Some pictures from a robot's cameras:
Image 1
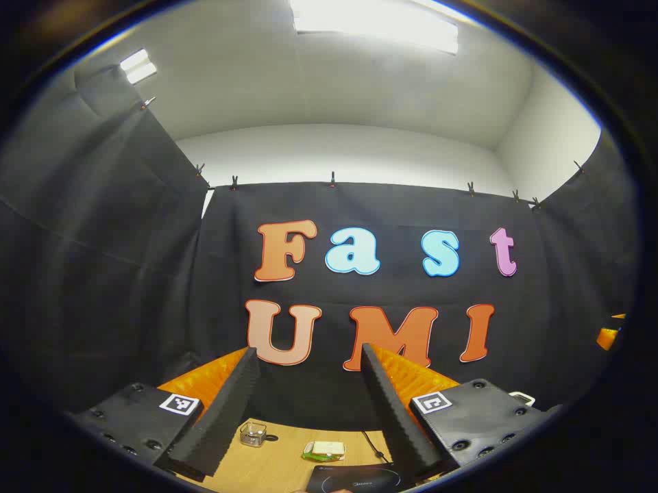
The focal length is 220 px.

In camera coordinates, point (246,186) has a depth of 1.138 metres.
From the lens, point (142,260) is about 0.546 metres away.
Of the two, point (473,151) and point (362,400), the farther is point (473,151).
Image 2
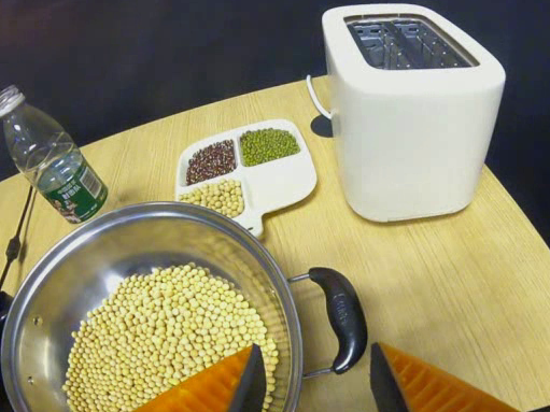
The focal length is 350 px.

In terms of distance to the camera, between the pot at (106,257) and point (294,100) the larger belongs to point (294,100).
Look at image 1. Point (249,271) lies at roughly 0.860 metres from the camera.
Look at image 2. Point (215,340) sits 0.228 metres from the camera.
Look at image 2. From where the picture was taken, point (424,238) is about 0.264 metres away.
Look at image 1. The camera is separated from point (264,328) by 0.752 metres.
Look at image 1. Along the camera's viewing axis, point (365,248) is 0.856 metres out.
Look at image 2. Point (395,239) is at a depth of 0.272 metres.
